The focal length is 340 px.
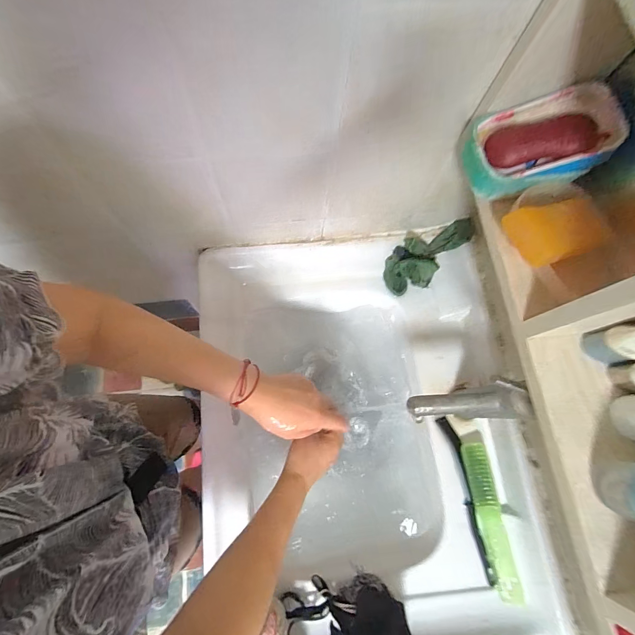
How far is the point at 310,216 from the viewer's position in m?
0.54

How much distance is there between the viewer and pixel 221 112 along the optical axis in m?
0.34

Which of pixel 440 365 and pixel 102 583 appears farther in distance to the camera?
pixel 440 365

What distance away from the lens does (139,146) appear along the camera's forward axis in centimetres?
35.8

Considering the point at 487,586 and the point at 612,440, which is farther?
the point at 487,586

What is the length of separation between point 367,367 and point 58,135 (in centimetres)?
53.3

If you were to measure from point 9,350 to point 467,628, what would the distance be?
619mm

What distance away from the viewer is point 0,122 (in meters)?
0.31

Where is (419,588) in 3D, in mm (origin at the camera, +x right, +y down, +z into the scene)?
(142, 381, 497)

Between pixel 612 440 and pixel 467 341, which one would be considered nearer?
pixel 612 440

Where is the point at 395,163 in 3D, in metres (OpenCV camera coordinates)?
(0.098, -0.197, 0.443)

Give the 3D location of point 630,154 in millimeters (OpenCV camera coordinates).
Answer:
(299, -156, 345)

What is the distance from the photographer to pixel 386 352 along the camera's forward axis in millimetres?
629

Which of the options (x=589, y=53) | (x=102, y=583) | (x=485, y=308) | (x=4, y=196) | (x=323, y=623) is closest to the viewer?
(x=102, y=583)

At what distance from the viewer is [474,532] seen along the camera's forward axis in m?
0.53

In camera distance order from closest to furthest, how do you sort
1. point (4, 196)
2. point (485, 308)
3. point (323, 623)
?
point (4, 196) → point (323, 623) → point (485, 308)

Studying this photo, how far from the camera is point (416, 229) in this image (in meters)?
0.61

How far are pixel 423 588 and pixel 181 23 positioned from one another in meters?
0.70

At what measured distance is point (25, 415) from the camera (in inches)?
9.83

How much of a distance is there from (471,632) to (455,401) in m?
0.31

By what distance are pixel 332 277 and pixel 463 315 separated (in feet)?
0.77

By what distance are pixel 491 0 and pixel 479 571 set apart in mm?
662

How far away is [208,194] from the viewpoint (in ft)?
1.48
